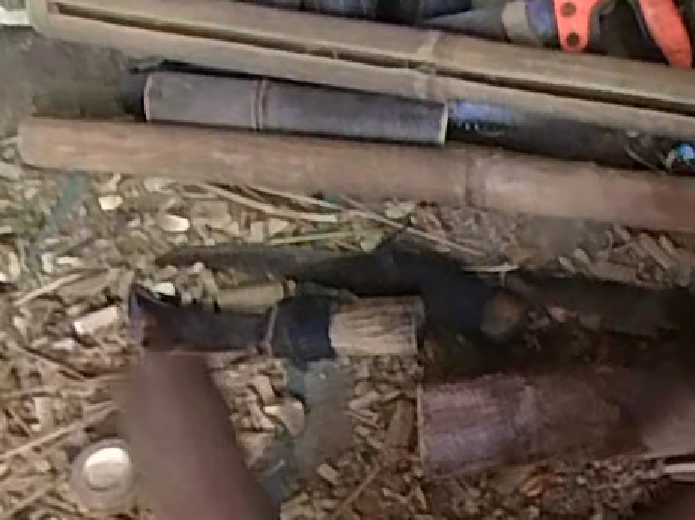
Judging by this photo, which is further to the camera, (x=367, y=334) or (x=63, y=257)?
(x=63, y=257)

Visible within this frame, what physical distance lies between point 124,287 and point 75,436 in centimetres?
13.3

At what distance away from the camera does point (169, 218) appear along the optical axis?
2.483 feet

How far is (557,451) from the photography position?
0.547 metres

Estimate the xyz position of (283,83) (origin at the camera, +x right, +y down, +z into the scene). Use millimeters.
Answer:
(-53, -148, 755)

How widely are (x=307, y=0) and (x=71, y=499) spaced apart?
0.451 metres

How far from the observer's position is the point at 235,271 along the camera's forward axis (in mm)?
711

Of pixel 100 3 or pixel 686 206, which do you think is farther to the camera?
pixel 100 3

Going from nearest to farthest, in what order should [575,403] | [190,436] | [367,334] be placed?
1. [190,436]
2. [575,403]
3. [367,334]

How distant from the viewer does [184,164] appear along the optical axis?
2.475 feet

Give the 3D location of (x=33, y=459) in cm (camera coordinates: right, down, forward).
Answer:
(-21.9, 14.0, 61.7)

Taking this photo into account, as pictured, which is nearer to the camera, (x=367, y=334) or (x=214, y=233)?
(x=367, y=334)

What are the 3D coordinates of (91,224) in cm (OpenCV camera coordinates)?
(-21.6, -2.9, 75.8)

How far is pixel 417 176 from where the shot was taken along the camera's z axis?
722mm

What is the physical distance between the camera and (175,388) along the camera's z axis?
15.54 inches

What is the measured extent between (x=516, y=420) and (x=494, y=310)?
0.111 meters

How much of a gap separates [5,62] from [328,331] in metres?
0.486

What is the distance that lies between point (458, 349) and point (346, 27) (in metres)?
0.277

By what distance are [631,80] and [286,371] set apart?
34.4 centimetres

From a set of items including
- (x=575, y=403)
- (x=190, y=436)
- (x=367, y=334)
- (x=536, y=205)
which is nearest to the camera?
(x=190, y=436)

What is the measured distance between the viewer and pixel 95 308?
699 mm

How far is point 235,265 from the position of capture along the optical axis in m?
0.714

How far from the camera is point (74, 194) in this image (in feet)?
2.560
